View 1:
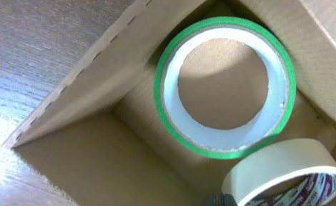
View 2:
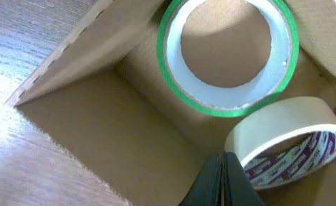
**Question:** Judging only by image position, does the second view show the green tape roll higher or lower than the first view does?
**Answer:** higher

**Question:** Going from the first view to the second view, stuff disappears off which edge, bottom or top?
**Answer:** top

